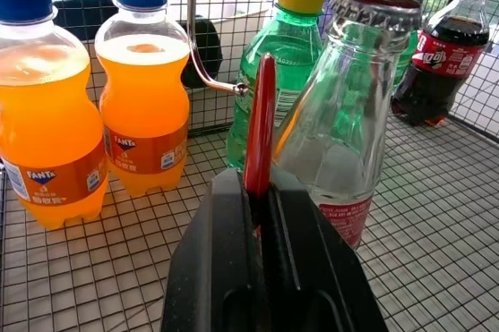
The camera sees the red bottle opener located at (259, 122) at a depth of 7.9 cm.
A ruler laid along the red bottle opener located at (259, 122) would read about 3.3 cm.
